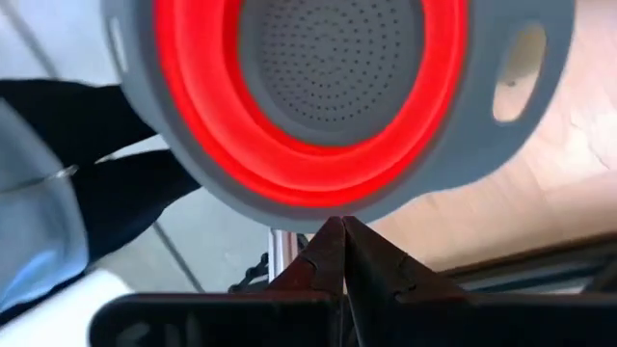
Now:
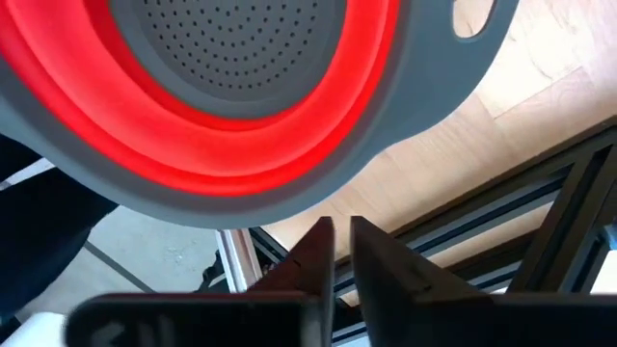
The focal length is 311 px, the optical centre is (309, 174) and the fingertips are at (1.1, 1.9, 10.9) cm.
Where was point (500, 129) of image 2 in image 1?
[549, 203]
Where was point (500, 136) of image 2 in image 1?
[549, 210]
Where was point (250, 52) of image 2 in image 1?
[333, 93]
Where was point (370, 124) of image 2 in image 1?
[418, 169]
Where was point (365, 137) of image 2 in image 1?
[412, 179]
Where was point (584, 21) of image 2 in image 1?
out of view
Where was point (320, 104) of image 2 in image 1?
[381, 145]
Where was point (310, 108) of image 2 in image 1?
[373, 148]
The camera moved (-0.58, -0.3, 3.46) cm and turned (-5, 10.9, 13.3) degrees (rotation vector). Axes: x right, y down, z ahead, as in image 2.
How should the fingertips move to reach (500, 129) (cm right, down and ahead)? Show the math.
Match in image 1: (549, 203)
Lens distortion: small
Corrected for the turn = (549, 203) rotated by (5, -10.9, -13.3) degrees = (464, 131)
Disparity in x = 464 - 500 = -36 px
Pixels from centre = 464 - 309 = 155 px
Depth = (focal length · move right - pixels from centre · move ahead) / disparity = (311 · (-0.58) - 155 · 3.46) / (-36) = (-180.38 - 536.3) / (-36) = -716.68 / (-36) = 19.9 cm
Right of the camera ≈ 12.4 cm
Down from the camera ≈ -2.9 cm
Offset = (right, down, depth) - fingertips = (12.4, -2.9, 19.9) - (1.1, 1.9, 10.9) = (11.3, -4.8, 9.0) cm
If I closed now, would that point be between the fingertips? no
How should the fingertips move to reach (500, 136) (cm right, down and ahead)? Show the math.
Match in image 1: (549, 210)
Lens distortion: small
Corrected for the turn = (549, 210) rotated by (5, -10.9, -13.3) degrees = (465, 137)
Disparity in x = 465 - 500 = -35 px
Pixels from centre = 465 - 309 = 156 px
Depth = (focal length · move right - pixels from centre · move ahead) / disparity = (311 · (-0.58) - 156 · 3.46) / (-35) = (-180.38 - 539.76) / (-35) = -720.14 / (-35) = 20.6 cm
Right of the camera ≈ 12.8 cm
Down from the camera ≈ -2.6 cm
Offset = (right, down, depth) - fingertips = (12.8, -2.6, 20.6) - (1.1, 1.9, 10.9) = (11.7, -4.5, 9.7) cm
If I closed now, would that point be between the fingertips? no
